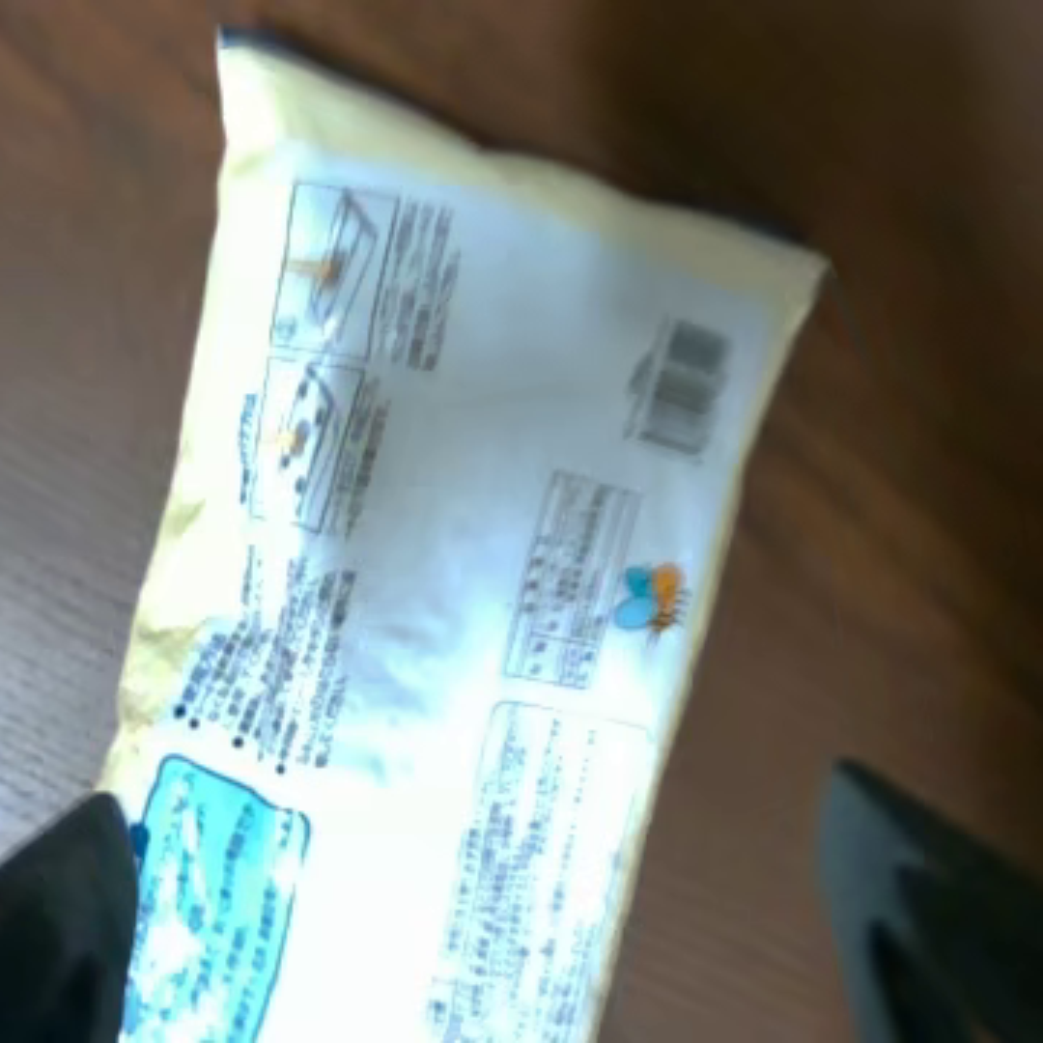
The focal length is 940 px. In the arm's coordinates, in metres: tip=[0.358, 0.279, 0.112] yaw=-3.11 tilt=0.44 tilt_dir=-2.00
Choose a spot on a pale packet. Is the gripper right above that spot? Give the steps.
Pale packet: pixel (436, 551)
Going straight down, the gripper lands at: (356, 671)
Offset right in the picture ~ 0.016 m
Offset up in the picture ~ 0.024 m
Picture right, in the arm's axes = (cos(yaw), sin(yaw)) = (cos(-3.11), sin(-3.11)) = (-1.000, -0.032)
Picture up, in the arm's axes = (-sin(yaw), cos(yaw)) = (0.032, -1.000)
Move = offset right * picture right + offset up * picture up = 0.016 * (-1.000, -0.032) + 0.024 * (0.032, -1.000) = (-0.015, -0.025) m
New position = tip + move = (0.358, 0.279) + (-0.015, -0.025) = (0.343, 0.254) m
Length of the move = sqrt((-0.015)**2 + (-0.025)**2) = 0.029 m
Lined up (within 0.02 m)? 0.029 >= 0.02, so no
